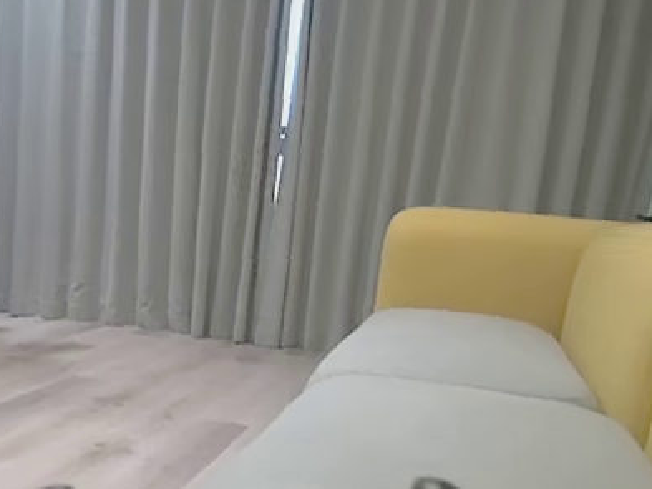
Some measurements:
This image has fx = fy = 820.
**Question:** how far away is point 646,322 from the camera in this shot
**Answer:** 1.53 m.

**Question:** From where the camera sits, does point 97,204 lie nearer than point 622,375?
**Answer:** No.

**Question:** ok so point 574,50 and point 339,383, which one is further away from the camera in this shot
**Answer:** Point 574,50.

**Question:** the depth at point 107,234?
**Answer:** 3.81 m.

